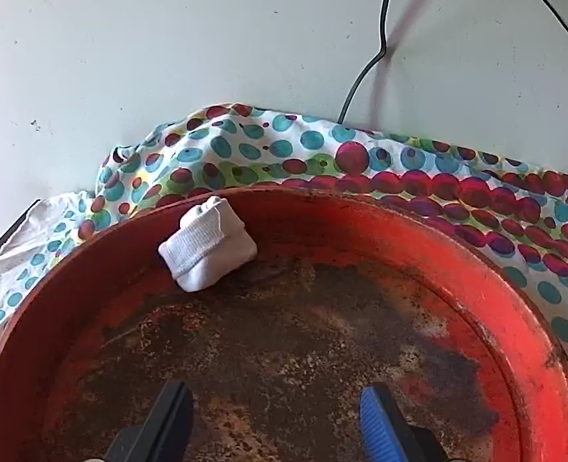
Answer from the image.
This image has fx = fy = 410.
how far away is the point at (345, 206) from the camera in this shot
11.9 in

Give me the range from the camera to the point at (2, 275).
18.9 in

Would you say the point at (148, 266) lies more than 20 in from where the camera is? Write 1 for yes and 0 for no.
0

